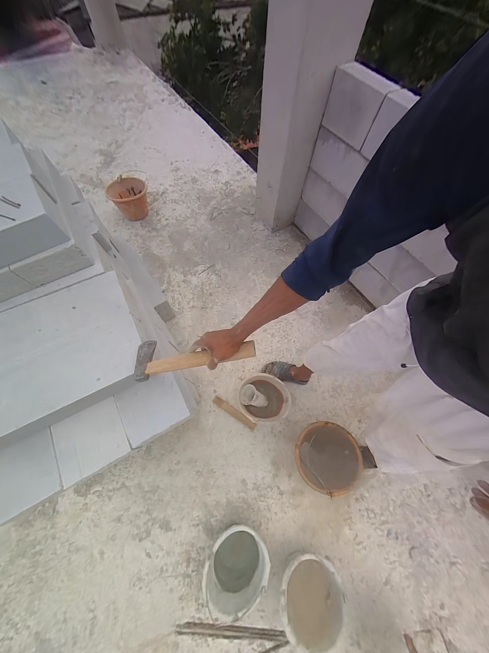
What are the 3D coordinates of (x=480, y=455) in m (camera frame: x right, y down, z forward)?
(0.532, 0.291, 0.490)

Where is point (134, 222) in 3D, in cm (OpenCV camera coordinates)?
(-95.0, -89.7, 187.0)

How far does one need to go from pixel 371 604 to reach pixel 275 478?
23.04 inches

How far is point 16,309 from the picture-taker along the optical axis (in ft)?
2.466

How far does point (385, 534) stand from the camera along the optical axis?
39.59 inches

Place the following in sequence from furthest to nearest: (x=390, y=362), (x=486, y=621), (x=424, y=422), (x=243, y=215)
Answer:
(x=243, y=215) → (x=486, y=621) → (x=390, y=362) → (x=424, y=422)

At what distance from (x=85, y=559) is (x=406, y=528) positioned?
1.476 m

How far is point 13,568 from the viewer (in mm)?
970

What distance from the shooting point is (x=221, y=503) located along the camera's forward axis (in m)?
1.047

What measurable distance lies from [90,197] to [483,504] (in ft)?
10.021

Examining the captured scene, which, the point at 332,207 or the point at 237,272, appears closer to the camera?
the point at 332,207

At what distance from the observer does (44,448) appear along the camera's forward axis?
71.4 centimetres

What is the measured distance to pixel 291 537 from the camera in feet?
3.255

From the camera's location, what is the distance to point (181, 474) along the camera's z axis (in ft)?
3.587

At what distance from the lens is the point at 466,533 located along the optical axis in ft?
3.326

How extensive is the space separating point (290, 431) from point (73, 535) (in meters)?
1.127

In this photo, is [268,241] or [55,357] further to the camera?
[268,241]

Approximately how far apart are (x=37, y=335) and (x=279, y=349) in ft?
3.584

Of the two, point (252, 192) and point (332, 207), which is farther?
point (252, 192)

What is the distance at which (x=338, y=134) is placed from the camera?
3.514 ft

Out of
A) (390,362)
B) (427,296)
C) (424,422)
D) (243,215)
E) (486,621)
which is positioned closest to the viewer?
(427,296)

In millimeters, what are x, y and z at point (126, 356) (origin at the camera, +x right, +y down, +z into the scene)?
(-374, 94, 687)

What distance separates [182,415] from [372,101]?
4.980ft
